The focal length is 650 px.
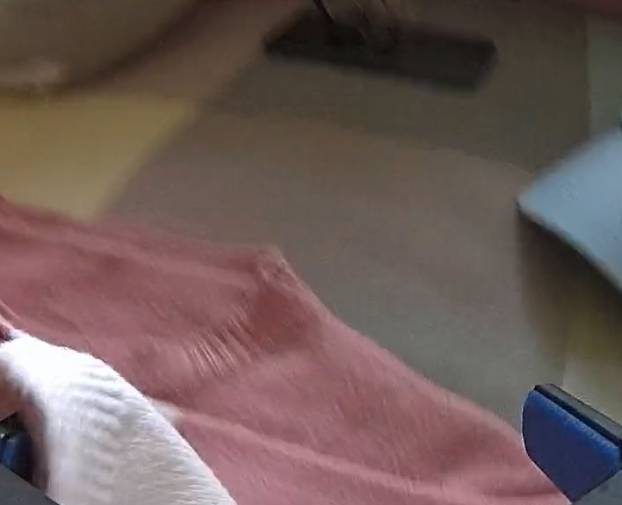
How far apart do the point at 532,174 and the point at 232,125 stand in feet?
0.593

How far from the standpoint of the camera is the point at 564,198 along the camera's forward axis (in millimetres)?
300

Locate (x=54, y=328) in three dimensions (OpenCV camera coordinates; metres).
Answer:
(-0.112, 0.033, 0.271)

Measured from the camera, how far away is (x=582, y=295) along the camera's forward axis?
287 mm

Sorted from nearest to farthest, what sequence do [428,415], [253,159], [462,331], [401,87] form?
[428,415] < [462,331] < [253,159] < [401,87]

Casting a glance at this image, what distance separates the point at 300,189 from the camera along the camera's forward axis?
0.346 metres

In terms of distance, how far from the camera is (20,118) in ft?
1.353

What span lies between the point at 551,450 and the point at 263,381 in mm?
145

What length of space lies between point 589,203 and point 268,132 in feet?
0.625

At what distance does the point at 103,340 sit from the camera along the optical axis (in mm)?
264

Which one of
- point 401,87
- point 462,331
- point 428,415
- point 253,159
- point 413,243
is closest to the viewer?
point 428,415

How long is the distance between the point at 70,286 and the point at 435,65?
0.279m

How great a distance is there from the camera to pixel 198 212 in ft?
1.095

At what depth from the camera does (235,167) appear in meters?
0.361

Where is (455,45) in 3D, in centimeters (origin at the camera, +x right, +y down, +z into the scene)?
(10.4, -14.9, 44.8)

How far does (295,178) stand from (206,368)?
135mm

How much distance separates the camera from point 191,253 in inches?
11.90

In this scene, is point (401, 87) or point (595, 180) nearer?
point (595, 180)

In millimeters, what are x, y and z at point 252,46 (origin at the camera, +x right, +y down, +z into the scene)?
(-44, -155, 475)

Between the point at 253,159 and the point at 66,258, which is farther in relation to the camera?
the point at 253,159

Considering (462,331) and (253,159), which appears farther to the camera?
(253,159)

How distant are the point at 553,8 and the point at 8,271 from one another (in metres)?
0.484

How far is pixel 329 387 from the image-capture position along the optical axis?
0.803 ft
